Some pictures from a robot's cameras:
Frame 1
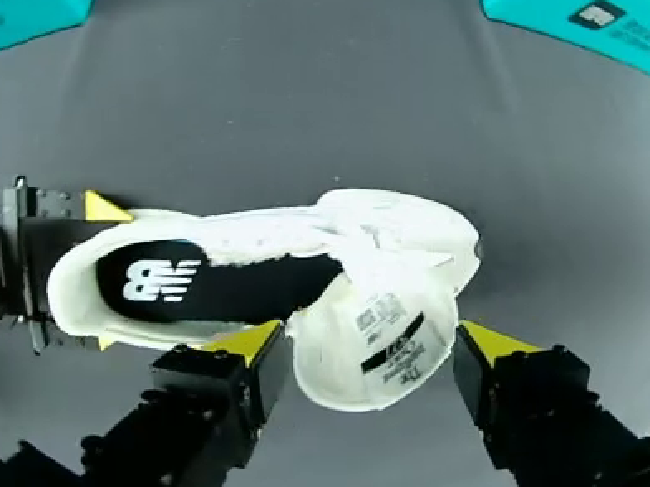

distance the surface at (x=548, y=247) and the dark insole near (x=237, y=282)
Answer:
291 mm
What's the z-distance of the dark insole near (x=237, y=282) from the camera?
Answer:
238 mm
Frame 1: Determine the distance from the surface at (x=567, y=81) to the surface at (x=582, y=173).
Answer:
107 mm
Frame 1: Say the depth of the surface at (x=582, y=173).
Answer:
300 mm
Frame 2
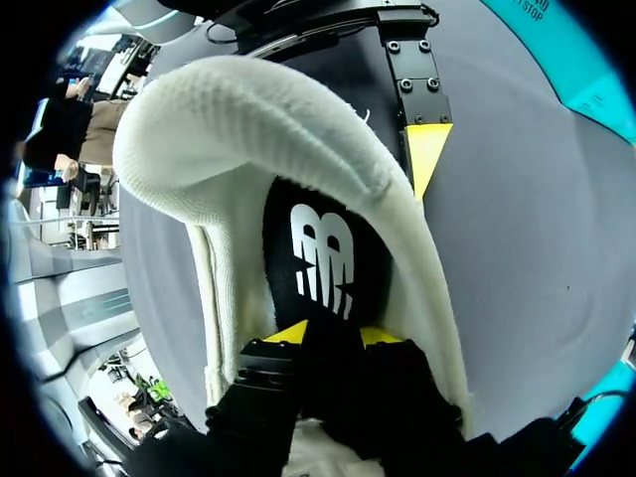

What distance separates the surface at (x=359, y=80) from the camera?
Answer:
113 mm
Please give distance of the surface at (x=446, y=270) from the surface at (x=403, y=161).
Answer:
71 mm
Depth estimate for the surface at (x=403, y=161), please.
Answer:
113 mm
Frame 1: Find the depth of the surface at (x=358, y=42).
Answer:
258 mm
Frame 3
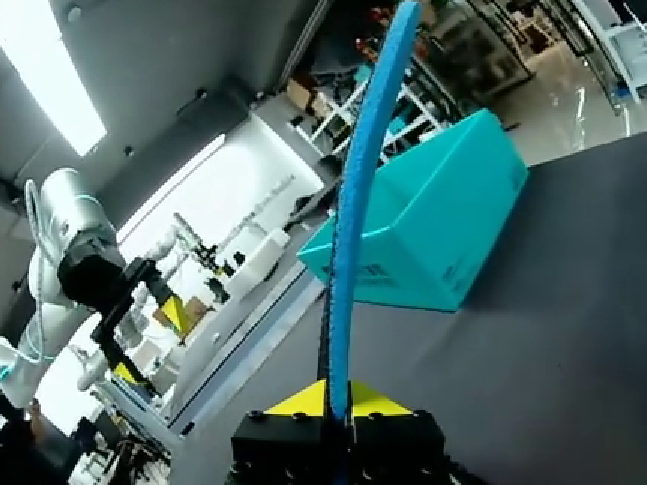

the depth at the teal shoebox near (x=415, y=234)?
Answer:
339 mm
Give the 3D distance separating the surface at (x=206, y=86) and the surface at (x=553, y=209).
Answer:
5253 mm
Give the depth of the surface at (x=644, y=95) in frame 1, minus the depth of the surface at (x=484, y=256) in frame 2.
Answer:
203 mm
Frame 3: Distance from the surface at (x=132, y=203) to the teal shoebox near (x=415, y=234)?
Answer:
4914 mm
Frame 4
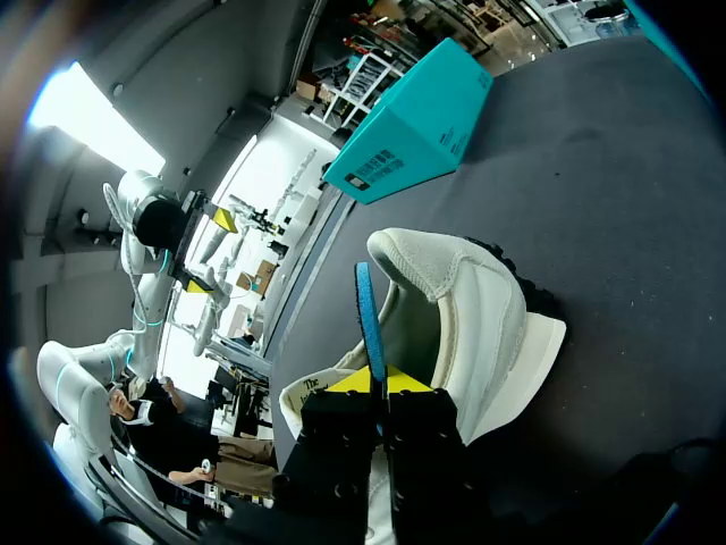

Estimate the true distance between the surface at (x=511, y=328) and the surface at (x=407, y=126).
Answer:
278 mm
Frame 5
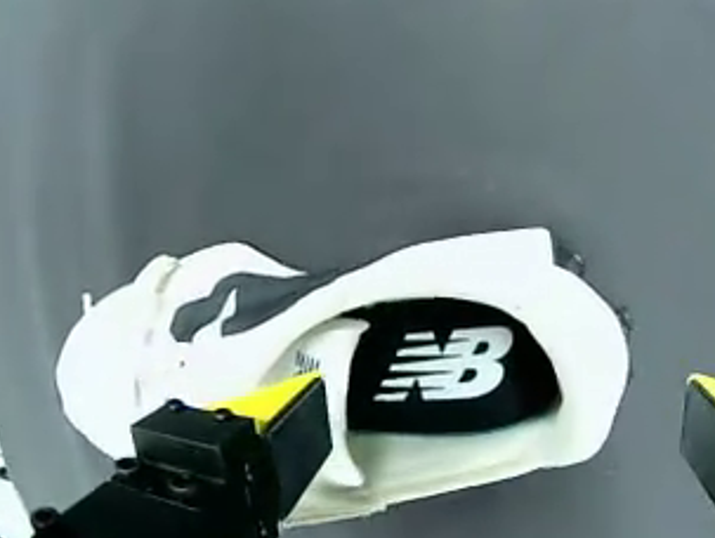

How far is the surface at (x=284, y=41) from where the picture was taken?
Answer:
245 mm
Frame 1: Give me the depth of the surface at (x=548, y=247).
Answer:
301 mm
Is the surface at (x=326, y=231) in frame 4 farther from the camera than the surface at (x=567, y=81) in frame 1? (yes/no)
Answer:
Yes
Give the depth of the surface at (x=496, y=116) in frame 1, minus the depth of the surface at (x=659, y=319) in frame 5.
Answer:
69 mm
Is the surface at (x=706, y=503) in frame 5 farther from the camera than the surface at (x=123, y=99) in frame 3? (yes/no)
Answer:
No
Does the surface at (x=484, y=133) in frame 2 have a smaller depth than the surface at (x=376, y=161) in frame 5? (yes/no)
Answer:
Yes
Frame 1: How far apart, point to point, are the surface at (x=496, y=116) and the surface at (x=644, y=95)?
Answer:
312 mm
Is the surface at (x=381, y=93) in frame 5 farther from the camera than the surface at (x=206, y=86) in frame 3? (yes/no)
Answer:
No
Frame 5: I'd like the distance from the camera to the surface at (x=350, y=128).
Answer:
239 mm
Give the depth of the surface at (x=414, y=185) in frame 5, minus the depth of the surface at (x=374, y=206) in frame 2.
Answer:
172 mm
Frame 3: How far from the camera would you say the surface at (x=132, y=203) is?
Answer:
4171 mm
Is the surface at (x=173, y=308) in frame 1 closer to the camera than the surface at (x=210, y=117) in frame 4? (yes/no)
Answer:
Yes
